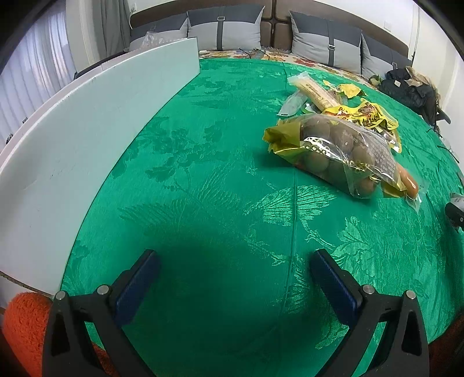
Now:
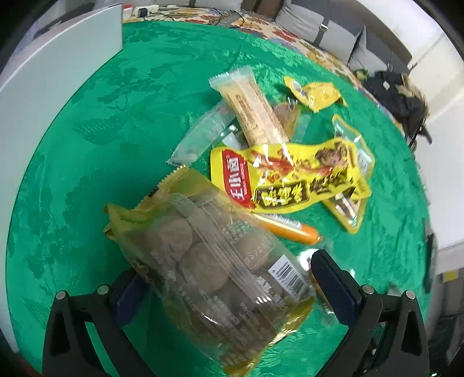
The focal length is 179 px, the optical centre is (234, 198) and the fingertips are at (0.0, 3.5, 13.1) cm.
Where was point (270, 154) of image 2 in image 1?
[335, 112]
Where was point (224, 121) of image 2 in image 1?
[301, 99]
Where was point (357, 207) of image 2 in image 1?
[394, 137]
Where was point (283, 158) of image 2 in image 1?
[342, 113]
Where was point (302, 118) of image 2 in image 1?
[343, 99]
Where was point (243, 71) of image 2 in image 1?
[303, 74]
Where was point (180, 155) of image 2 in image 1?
[284, 111]
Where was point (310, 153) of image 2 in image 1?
[355, 111]
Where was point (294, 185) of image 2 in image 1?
[354, 121]
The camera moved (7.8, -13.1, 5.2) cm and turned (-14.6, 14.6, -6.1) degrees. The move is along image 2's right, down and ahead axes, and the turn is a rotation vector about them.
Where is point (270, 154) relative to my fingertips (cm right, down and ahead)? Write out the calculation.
Match in image 1: (335, 112)
Lens distortion: too large to triangulate
Depth by eye ≈ 14.7 cm
Right of the camera ≈ 3.1 cm
Down from the camera ≈ -3.8 cm
Offset = (right, down, depth) - fingertips = (3.1, -3.8, 14.7) - (0.0, 3.5, 13.1) = (3.1, -7.3, 1.6) cm
Would the fingertips close on that exact spot? no
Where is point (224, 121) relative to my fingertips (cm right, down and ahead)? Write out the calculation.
Match in image 1: (301, 99)
Lens distortion: too large to triangulate
Depth by eye ≈ 15.8 cm
Right of the camera ≈ -1.0 cm
Down from the camera ≈ -7.3 cm
Offset = (right, down, depth) - fingertips = (-1.0, -7.3, 15.8) - (0.0, 3.5, 13.1) = (-1.0, -10.8, 2.7) cm
Would the fingertips close on that exact spot? no
